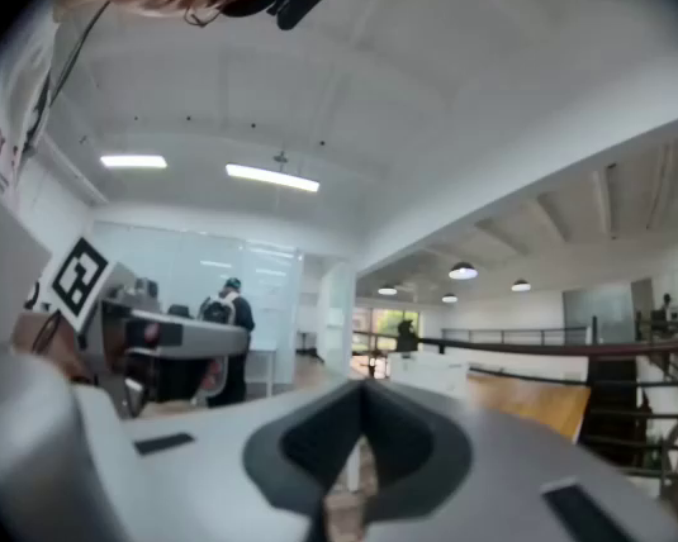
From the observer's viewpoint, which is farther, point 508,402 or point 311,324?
point 311,324

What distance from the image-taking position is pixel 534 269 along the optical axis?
432.3cm

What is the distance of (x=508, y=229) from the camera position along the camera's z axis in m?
3.912

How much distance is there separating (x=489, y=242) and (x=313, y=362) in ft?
19.849

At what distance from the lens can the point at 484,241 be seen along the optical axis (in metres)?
4.532

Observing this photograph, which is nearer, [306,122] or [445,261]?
[306,122]

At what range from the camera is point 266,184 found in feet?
11.668

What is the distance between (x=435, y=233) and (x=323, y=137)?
221.7 cm

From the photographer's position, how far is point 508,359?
4.482 m

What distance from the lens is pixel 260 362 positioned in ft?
9.459

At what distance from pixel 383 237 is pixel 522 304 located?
6.074m

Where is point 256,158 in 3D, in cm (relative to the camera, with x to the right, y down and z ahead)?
(-142.2, -190.1, 292.2)

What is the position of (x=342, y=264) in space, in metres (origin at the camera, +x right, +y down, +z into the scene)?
(0.079, -0.152, 4.050)

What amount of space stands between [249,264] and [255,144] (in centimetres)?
194.8

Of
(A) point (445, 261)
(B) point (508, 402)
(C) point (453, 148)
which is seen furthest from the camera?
(A) point (445, 261)

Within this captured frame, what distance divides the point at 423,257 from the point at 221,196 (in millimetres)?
5868

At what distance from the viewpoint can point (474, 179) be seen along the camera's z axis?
144.7cm

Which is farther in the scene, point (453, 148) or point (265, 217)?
point (265, 217)

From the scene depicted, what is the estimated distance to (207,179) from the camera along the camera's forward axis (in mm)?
3223

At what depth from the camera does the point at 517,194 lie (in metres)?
1.062

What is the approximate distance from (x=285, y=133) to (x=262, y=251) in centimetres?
196.1

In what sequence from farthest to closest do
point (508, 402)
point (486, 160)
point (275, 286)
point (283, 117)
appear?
point (275, 286) > point (283, 117) > point (486, 160) > point (508, 402)

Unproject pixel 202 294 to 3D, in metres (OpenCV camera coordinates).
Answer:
(-2.317, 0.358, 2.882)
